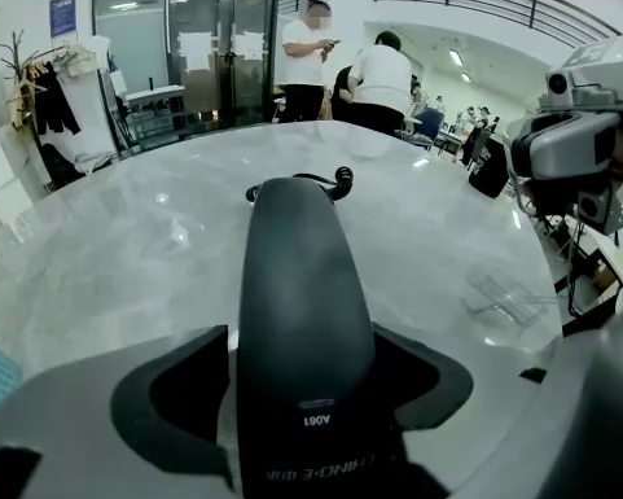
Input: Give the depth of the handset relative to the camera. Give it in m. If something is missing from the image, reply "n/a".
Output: ~0.098 m
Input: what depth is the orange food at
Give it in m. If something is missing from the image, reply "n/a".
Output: n/a
